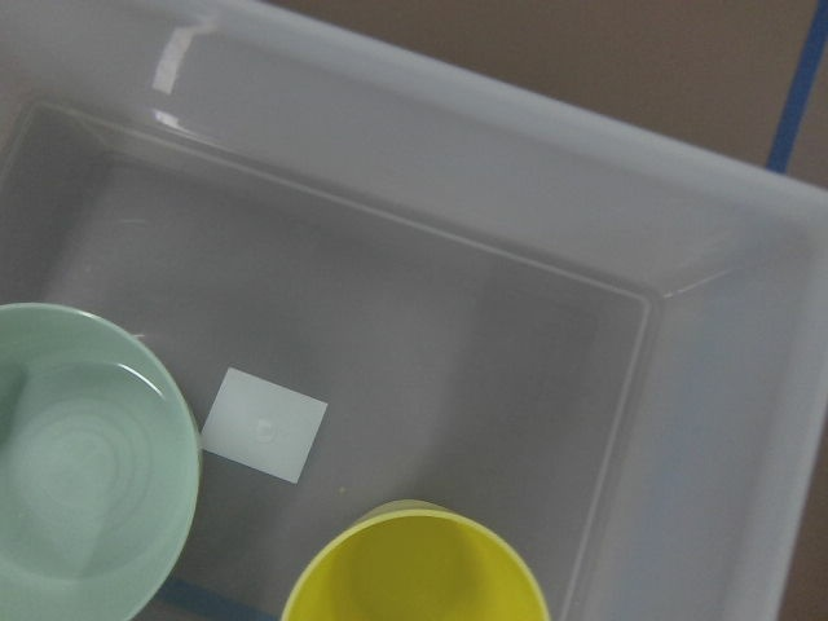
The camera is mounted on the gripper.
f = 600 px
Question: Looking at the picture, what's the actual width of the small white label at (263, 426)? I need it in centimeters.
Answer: I'd estimate 4.4 centimeters.

